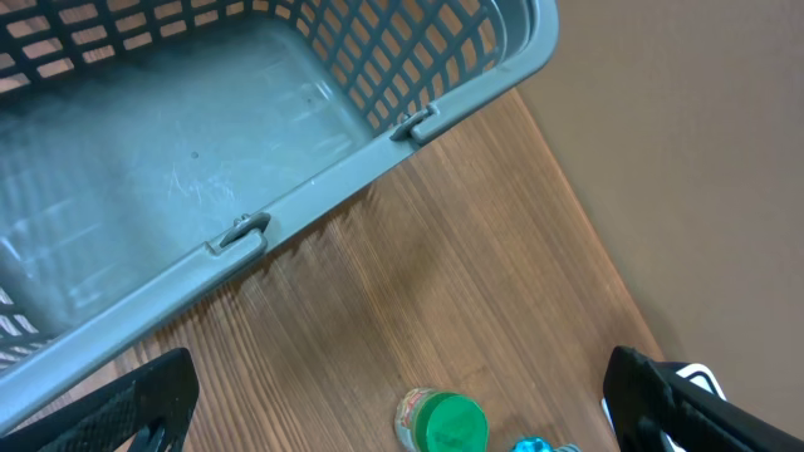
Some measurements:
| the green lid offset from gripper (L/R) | 1.9 inches to the right. |
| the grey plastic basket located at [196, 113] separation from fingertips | 16.3 inches. |
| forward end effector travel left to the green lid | 7.2 inches. |
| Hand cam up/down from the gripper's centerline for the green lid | Down. |
